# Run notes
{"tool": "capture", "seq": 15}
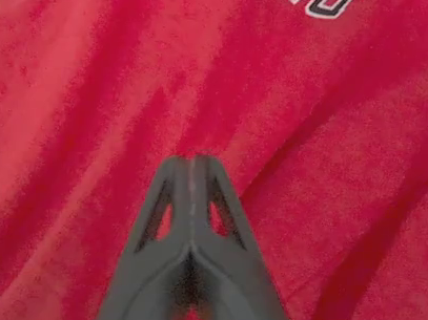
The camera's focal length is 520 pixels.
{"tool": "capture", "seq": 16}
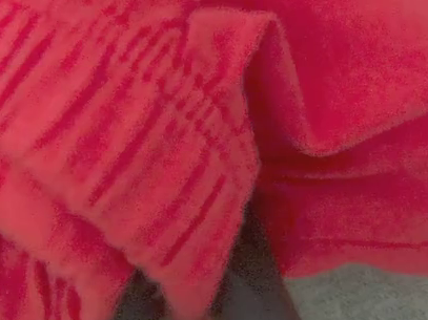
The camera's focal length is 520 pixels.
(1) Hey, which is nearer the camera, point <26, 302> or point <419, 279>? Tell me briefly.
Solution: point <26, 302>
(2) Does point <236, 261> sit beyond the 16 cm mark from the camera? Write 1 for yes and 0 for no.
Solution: 0
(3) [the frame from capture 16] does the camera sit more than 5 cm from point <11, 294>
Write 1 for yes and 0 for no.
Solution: 1
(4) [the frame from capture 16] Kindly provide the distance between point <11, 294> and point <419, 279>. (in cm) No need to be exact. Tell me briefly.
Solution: I'd say 9 cm.
